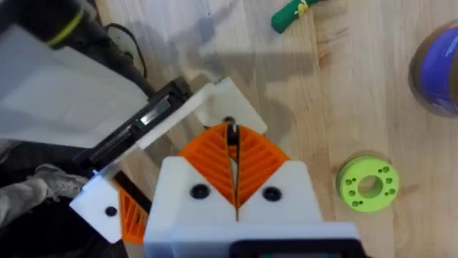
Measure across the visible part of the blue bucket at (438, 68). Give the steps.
Actual size ≈ 11.5 cm
Edges: (433, 31), (433, 112)
Size in the image = 112 - 31 = 81 px
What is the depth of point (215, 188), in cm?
12.7
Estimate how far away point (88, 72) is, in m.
0.142
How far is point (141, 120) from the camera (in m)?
0.192
